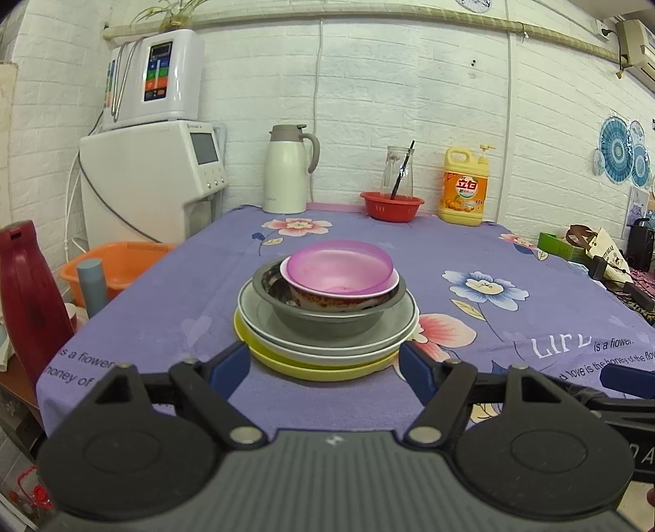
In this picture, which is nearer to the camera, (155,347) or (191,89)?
(155,347)

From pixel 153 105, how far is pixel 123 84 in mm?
119

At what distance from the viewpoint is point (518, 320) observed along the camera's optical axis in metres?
0.349

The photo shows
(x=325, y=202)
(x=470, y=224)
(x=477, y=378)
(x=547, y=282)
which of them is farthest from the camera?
(x=325, y=202)

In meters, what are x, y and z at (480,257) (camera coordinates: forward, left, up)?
(0.581, -0.293, 0.029)

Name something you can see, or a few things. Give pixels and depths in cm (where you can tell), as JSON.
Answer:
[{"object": "yellow detergent bottle", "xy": [465, 188], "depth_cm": 84.6}, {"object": "steel bowl", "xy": [328, 323], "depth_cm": 24.1}, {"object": "purple flowered table", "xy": [471, 254], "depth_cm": 60.0}, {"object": "yellow plate", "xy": [319, 370], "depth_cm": 23.0}, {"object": "water dispenser", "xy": [156, 180]}, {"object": "red basket", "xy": [391, 205], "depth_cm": 78.9}]

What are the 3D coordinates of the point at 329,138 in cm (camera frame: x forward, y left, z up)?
(89.7, 2.6, 41.9)

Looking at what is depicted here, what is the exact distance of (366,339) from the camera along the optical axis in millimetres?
248

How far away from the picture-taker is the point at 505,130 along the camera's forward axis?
0.875m

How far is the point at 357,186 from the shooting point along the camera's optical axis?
3.138 feet

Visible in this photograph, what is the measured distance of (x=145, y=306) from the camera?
32.0 centimetres

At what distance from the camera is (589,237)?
84.5 centimetres

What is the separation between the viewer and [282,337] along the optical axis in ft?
0.828

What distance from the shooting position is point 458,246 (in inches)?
25.40

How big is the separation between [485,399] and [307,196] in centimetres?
93.3

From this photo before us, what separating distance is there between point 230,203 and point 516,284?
0.873 meters

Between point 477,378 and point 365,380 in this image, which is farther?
point 365,380

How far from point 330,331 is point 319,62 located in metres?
0.902
